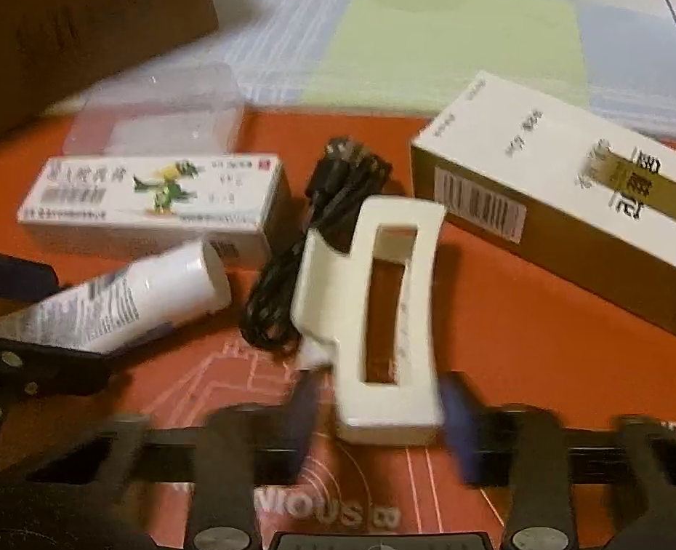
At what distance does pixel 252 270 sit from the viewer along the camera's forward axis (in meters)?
0.22

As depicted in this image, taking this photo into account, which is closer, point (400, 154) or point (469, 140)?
point (469, 140)

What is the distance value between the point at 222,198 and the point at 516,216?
0.371 feet

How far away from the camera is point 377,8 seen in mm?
313

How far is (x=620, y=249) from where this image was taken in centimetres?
17.0

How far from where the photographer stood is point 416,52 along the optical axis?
284 mm

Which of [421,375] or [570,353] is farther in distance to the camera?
[570,353]

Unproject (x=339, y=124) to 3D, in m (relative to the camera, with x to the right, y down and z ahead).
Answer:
(0.000, -0.074, 0.261)

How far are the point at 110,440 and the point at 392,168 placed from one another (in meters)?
0.17

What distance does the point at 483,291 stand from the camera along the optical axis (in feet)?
0.66

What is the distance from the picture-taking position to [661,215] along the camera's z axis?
0.17 m

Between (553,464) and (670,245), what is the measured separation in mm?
126

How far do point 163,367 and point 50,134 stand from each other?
0.19 m

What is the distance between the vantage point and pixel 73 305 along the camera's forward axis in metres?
0.20

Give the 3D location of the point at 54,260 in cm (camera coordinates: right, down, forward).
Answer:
(-13.8, -0.6, 23.9)

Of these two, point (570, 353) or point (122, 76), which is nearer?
point (570, 353)

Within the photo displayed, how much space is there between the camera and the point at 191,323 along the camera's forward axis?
211 millimetres

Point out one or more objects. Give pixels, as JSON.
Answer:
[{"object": "black USB cable", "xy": [278, 284]}]
